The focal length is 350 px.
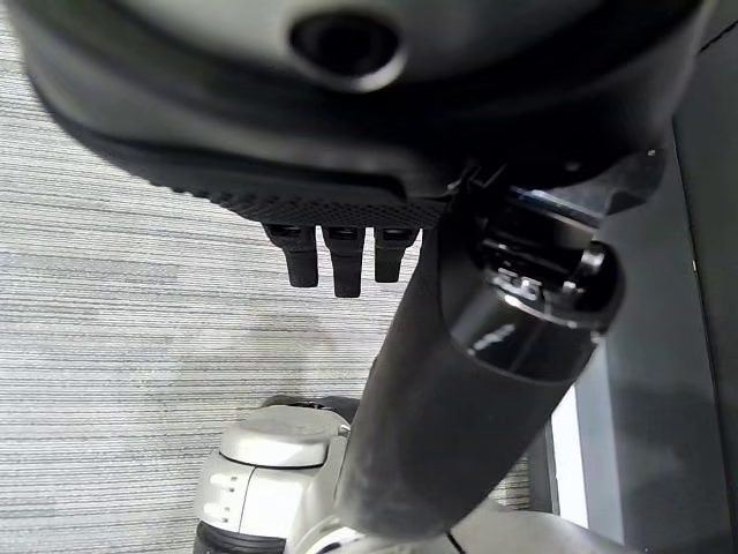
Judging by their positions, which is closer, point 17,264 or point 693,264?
point 17,264

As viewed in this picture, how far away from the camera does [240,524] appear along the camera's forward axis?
0.216m

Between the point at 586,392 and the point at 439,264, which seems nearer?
the point at 439,264

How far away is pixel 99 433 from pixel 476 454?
621mm

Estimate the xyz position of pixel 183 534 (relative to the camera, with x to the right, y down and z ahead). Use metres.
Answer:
(-0.294, 0.356, 0.510)

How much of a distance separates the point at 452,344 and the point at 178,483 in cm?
61.8

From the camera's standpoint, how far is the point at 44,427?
1.577ft

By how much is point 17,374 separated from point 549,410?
68.5 cm

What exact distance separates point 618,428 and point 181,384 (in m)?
0.690

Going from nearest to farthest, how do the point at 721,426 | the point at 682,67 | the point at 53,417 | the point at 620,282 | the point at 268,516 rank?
the point at 682,67, the point at 620,282, the point at 268,516, the point at 53,417, the point at 721,426

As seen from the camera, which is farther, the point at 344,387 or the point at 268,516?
the point at 344,387

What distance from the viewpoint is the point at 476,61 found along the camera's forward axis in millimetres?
46

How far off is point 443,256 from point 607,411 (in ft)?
2.074

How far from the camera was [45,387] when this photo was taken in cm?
48.8

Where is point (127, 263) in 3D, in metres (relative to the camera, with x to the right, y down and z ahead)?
(-0.399, -0.039, 0.543)

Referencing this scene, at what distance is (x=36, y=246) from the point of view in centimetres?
51.2

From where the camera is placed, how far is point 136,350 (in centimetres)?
52.8

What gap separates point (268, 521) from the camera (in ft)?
0.688

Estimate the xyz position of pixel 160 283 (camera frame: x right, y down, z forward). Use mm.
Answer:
(-353, -9, 553)

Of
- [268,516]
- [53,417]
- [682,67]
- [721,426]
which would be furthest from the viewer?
[721,426]

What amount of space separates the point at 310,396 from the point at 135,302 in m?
0.305

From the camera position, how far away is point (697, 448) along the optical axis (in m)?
0.606

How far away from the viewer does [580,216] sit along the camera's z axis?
6.8cm
